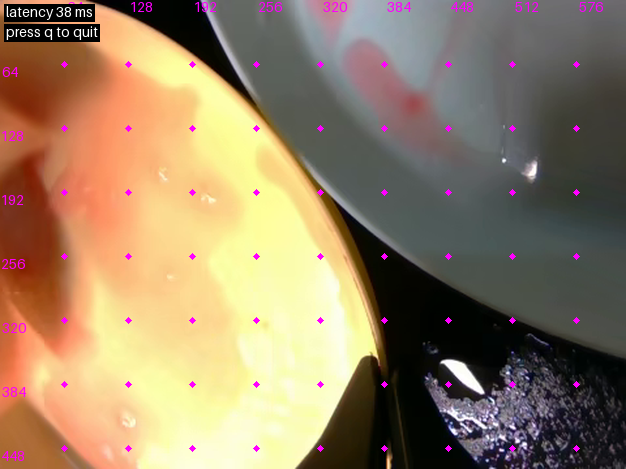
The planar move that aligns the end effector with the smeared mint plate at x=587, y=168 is 0.043 metres right and 0.048 metres up.
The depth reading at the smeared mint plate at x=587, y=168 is 0.084 metres.
